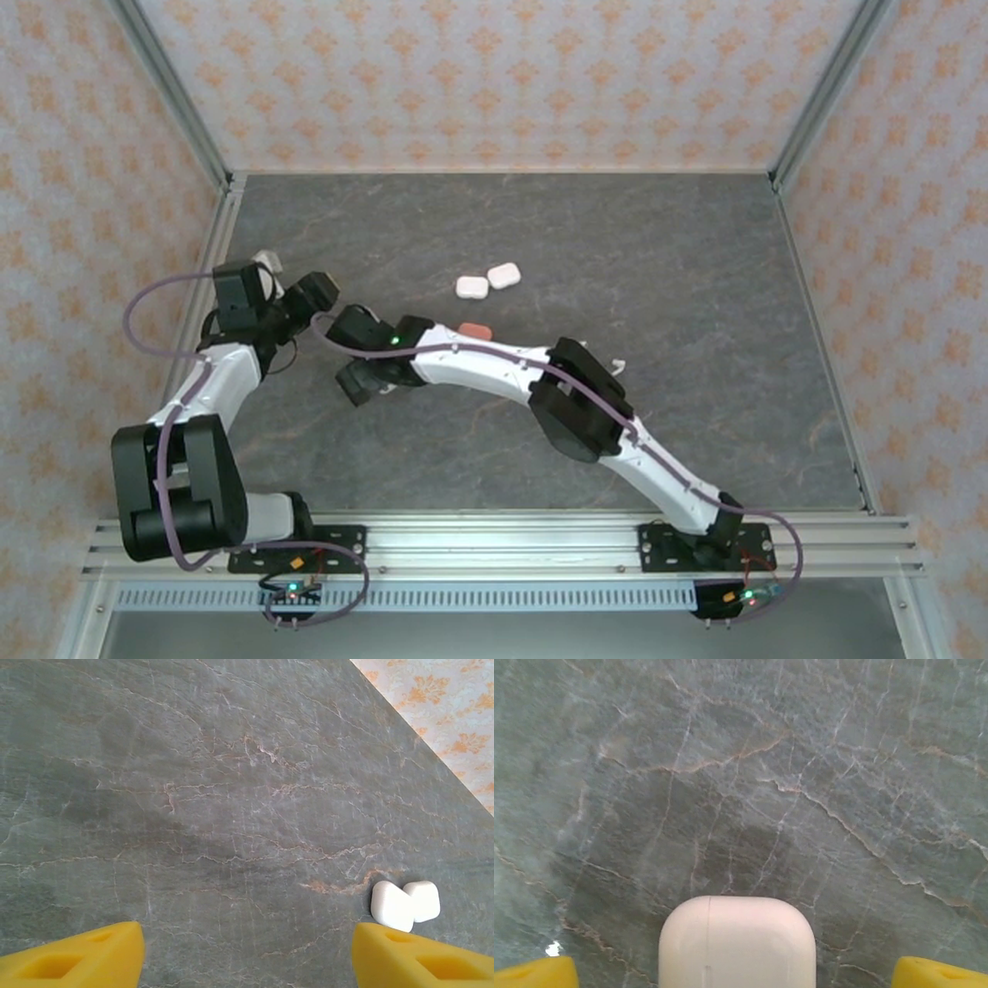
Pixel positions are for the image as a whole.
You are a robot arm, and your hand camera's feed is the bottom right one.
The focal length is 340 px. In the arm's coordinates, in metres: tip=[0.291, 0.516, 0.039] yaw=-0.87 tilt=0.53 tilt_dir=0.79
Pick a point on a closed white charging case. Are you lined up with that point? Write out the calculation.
Closed white charging case: pixel (736, 942)
Spot straight below the gripper: (734, 971)
Gap right in the image ≈ 0.001 m
Gap up in the image ≈ 0.009 m
Image right, in the arm's axes = (cos(yaw), sin(yaw)) = (cos(-0.87), sin(-0.87)) = (0.645, -0.764)
Image up, in the arm's axes = (-sin(yaw), cos(yaw)) = (0.764, 0.645)
Move = gap right · image right + gap up · image up = 0.001 · (0.645, -0.764) + 0.009 · (0.764, 0.645) = (0.008, 0.005) m
Goal = tip + move = (0.291, 0.516) + (0.008, 0.005) = (0.299, 0.521) m
Distance to move = √(0.008² + 0.005²) = 0.009 m
Lined up (within 0.02 m)? 0.009 < 0.02, so yes
